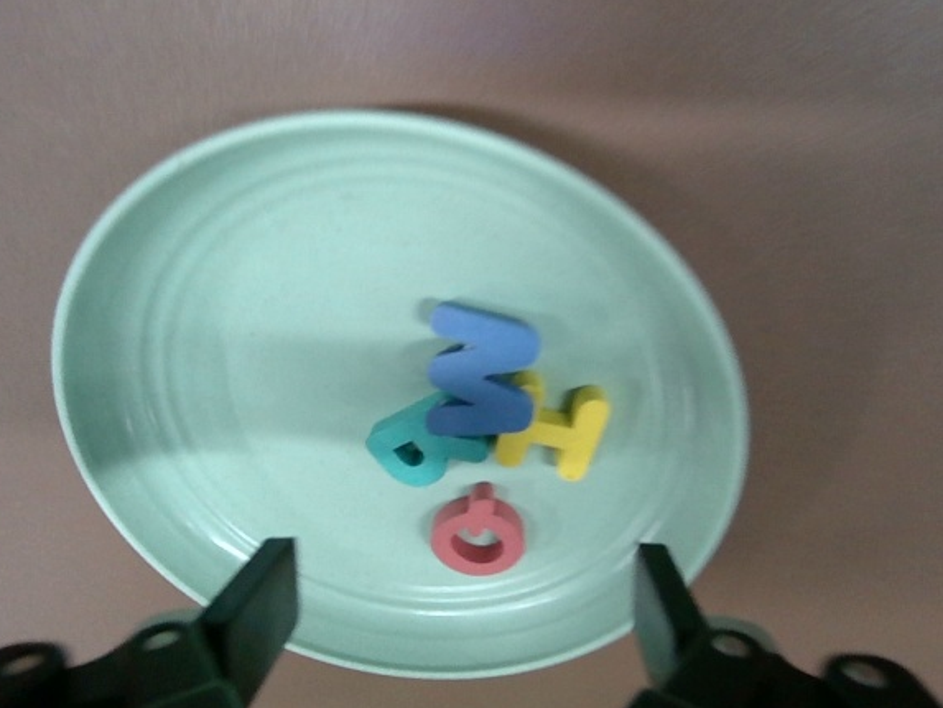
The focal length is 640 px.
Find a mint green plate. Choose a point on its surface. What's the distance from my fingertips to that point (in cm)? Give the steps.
Where the fingertips would meet: pixel (467, 580), depth ≈ 16.4 cm
Mint green plate: pixel (247, 298), depth ≈ 18.9 cm
Forward = object depth - fingertip depth = 18.9 - 16.4 = 2.5 cm
Right of the fingertips ≈ -6.7 cm
Down from the fingertips ≈ -7.4 cm
Distance = √(forward² + right² + down²) = √(2.5² + (-6.7)² + (-7.4)²) = 10.3 cm
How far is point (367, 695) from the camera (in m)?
0.288
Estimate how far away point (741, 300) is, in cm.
18.4
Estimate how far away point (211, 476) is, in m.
0.219
